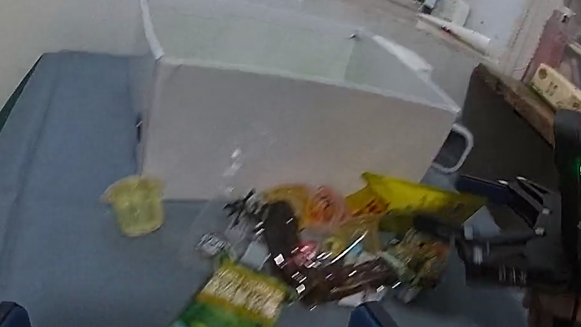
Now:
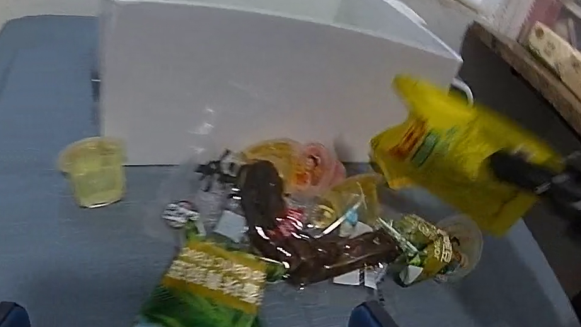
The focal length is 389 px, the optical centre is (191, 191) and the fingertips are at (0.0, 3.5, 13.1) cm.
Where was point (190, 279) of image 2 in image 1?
[221, 295]
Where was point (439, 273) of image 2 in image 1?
[432, 287]
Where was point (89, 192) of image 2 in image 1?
[131, 222]
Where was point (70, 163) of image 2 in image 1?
[115, 196]
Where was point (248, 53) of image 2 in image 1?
[272, 110]
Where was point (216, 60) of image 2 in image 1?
[245, 114]
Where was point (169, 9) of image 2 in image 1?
[209, 72]
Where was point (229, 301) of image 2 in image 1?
[251, 316]
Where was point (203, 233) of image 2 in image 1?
[233, 259]
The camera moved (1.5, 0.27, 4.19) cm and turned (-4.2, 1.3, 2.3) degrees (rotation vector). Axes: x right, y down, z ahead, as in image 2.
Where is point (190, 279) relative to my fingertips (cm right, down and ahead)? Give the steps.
Same point in image 1: (221, 295)
Lens distortion: small
With the camera's turn undone = (221, 295) rotated by (4.2, -1.3, -2.3) degrees = (215, 264)
Disparity in x = 215 − 190 = 25 px
Pixels from centre = 215 − 191 = 24 px
Depth = (focal length × move right − pixels from centre × move ahead) / disparity = (389 × 1.5 − 24 × 4.19) / 25 = (583.5 − 100.56) / 25 = 482.94 / 25 = 19.3 cm
Right of the camera = (x − centre x) × depth / focal length = (190 − 191) × 19.3 / 389 = 0.0 cm
Down from the camera = (y − centre y) × depth / focal length = (279 − 191) × 19.3 / 389 = 4.4 cm
Offset = (right, down, depth) − fingertips = (0.0, 4.4, 19.3) − (0.0, 3.5, 13.1) = (0.0, 0.9, 6.2) cm
Between the fingers? no
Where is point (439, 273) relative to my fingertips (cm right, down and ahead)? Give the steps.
Same point in image 1: (432, 287)
Lens distortion: too large to triangulate
Depth by eye ≈ 23.0 cm
Right of the camera ≈ 17.5 cm
Down from the camera ≈ 5.8 cm
Offset = (right, down, depth) − fingertips = (17.5, 5.8, 23.0) − (0.0, 3.5, 13.1) = (17.5, 2.3, 9.9) cm
Between the fingers? no
